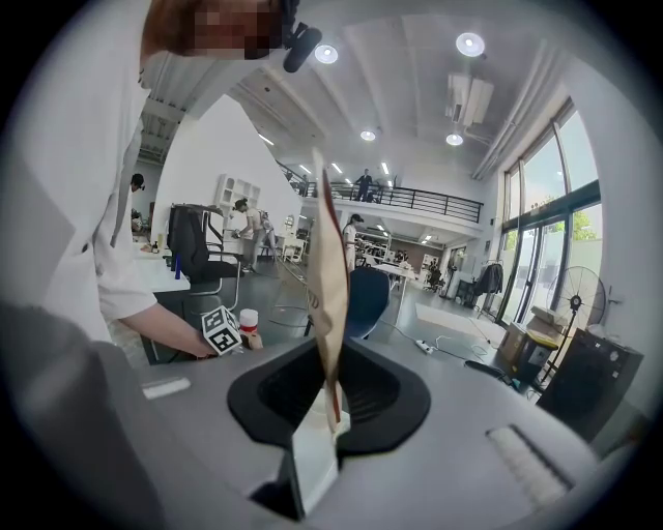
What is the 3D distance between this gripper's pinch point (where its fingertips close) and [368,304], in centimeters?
114.4

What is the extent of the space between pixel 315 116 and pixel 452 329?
8394 millimetres

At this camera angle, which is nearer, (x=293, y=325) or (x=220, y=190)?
(x=293, y=325)

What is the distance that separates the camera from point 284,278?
10.526 ft

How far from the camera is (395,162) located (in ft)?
19.555

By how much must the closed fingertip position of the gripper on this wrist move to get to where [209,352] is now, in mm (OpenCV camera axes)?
(-296, 167, 175)

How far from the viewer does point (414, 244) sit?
7901 mm

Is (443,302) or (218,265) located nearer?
(218,265)

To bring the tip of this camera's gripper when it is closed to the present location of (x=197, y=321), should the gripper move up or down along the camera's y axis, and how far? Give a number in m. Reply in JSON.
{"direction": "down", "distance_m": 0.515}

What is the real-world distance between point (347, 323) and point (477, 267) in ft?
18.133

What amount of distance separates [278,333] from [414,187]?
6.552m

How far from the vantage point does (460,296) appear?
4.397 meters

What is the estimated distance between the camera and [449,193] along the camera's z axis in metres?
4.859

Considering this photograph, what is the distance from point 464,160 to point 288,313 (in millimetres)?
7605

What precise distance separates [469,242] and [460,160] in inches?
128.18

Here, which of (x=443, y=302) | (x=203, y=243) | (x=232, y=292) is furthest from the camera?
(x=443, y=302)

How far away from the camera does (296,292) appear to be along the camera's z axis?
8.585 feet

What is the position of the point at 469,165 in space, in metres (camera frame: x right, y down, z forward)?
(5.137, -3.703, 4.313)

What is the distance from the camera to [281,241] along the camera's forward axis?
471.7 centimetres

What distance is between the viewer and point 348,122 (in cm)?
516.7

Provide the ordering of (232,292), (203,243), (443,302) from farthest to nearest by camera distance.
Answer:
(443,302), (232,292), (203,243)

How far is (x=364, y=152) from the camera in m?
6.215

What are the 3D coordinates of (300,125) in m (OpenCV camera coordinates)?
(-1.637, -6.296, 5.801)

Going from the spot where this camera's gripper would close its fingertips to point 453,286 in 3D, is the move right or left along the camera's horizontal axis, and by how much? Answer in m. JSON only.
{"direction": "right", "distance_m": 4.213}

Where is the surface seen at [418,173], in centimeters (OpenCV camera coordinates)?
(328.3, -353.2, 536.3)

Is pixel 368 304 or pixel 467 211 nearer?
pixel 368 304

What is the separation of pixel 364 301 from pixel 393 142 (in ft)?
23.069
